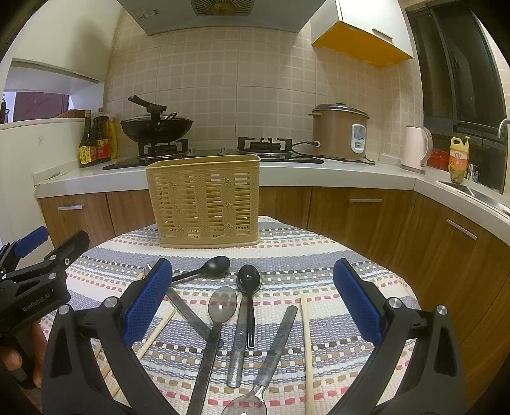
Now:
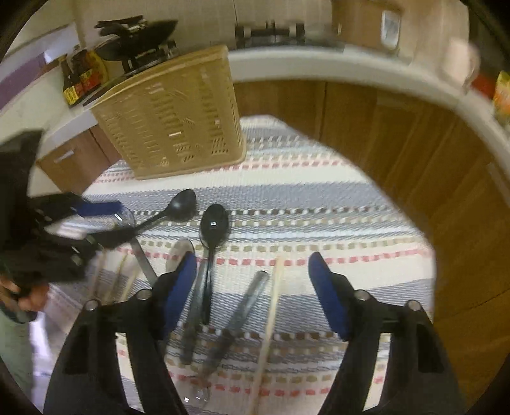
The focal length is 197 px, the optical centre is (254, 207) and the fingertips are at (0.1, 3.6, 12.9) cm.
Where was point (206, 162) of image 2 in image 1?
[231, 240]
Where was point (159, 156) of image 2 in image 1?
[194, 228]
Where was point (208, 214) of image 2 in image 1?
[242, 270]
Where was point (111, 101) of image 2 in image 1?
[169, 170]
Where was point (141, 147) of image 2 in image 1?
[181, 216]
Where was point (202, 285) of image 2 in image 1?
[245, 321]
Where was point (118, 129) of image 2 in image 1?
[166, 195]
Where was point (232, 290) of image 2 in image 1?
[270, 321]
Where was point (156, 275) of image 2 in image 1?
[197, 316]
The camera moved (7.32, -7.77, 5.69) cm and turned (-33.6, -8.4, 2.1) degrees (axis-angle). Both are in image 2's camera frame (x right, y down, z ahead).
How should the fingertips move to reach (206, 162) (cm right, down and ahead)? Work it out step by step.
Same point in image 1: (231, 240)
Lens distortion: small
With the camera's turn undone = (231, 240) rotated by (33.6, 8.4, -2.1) degrees = (259, 119)
Parallax in x = 259 - 206 = 53 px
Pixels from centre = 259 - 254 = 5 px
Depth = (focal length * move right - pixels from centre * move ahead) / parallax = (197 * 7.32 - 5 * 5.69) / 53 = (1442.04 - 28.45) / 53 = 1413.59 / 53 = 26.7 cm
Right of the camera: about -6.8 cm
Down from the camera: about -6.4 cm
From the fingertips = (right, down, depth) - fingertips = (-6.8, -6.4, 26.7) - (0.1, 3.6, 12.9) = (-6.9, -10.0, 13.8) cm
Would the fingertips close on that exact spot? no
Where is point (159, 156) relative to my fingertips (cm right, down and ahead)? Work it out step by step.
Same point in image 1: (194, 228)
Lens distortion: too large to triangulate
Depth by eye: about 24.1 cm
Right of the camera: about -12.9 cm
Down from the camera: about -7.0 cm
From the fingertips = (right, down, depth) - fingertips = (-12.9, -7.0, 24.1) - (0.1, 3.6, 12.9) = (-13.0, -10.6, 11.2) cm
Would the fingertips close on that exact spot? no
